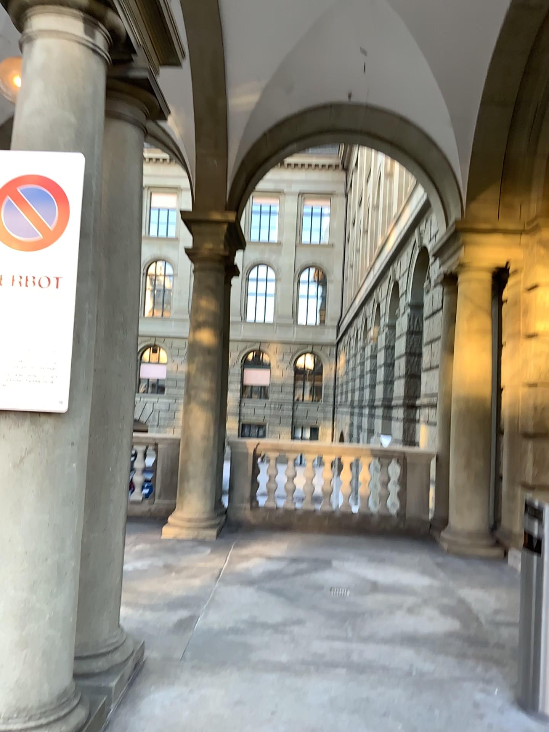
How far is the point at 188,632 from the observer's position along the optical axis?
3732 mm

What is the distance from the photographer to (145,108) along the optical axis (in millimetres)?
3275

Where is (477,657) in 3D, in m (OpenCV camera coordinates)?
(1.19, 1.74, 3.54)

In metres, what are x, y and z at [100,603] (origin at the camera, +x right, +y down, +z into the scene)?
(-0.87, 1.23, 3.06)

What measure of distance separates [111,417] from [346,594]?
2595mm

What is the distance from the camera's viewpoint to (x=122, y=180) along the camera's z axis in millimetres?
3215

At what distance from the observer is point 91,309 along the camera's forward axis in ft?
9.61

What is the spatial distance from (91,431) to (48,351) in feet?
2.46

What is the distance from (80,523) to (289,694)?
132 centimetres

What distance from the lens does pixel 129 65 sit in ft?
9.69

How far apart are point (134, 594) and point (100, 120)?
3.26 m

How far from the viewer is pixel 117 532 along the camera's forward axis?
3113 mm

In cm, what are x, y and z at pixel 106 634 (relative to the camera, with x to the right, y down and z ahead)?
(-85, 141, 309)

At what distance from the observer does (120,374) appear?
10.1 feet

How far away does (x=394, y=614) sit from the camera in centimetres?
423

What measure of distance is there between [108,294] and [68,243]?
71 cm

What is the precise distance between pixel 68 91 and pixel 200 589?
3.57 meters

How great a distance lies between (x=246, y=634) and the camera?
374cm
